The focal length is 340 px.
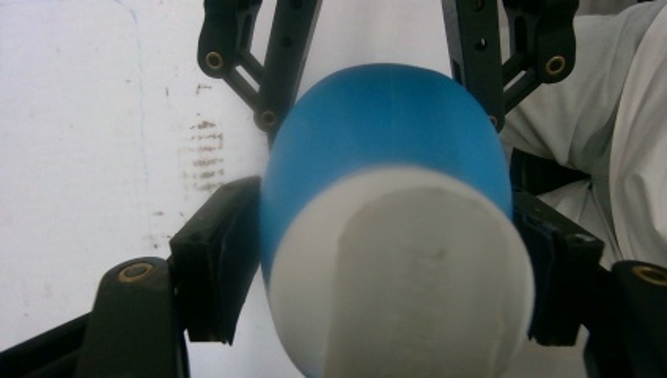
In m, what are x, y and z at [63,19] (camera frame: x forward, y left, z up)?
(0.314, 0.250, 0.157)

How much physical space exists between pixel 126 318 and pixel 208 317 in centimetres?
2.2

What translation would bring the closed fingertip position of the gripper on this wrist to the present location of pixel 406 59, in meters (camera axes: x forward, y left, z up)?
(0.175, -0.052, 0.118)

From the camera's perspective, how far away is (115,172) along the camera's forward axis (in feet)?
1.055

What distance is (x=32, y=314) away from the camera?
1.126ft

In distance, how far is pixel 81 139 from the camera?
323 mm

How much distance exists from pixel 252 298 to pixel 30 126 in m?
0.271

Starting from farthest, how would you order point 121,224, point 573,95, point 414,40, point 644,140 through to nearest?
point 573,95, point 644,140, point 121,224, point 414,40

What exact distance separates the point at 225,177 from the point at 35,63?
21.3cm

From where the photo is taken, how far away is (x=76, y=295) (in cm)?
33.7

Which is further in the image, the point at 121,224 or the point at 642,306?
the point at 121,224

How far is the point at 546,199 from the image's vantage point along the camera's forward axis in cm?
47.0

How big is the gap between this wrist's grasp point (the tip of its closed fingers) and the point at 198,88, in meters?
0.254

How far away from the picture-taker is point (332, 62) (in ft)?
0.964

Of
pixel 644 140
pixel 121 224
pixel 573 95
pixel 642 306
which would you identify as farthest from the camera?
pixel 573 95

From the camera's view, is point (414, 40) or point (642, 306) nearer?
point (642, 306)

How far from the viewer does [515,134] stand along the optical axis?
0.445 metres

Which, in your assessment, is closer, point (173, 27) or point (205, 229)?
point (205, 229)

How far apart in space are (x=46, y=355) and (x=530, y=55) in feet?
0.450

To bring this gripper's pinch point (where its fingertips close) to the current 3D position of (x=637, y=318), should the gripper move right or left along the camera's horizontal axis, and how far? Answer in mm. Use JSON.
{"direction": "right", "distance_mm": 47}

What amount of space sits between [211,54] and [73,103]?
317 mm

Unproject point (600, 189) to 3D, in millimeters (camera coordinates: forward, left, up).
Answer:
(426, -335, 0)

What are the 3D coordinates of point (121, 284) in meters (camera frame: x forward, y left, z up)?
(0.078, 0.048, -0.022)

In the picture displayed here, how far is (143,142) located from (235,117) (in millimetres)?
91

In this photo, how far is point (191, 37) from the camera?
0.998ft

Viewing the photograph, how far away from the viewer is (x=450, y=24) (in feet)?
0.310

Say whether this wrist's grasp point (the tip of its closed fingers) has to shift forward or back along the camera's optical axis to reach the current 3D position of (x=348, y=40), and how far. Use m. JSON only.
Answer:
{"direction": "forward", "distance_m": 0.178}
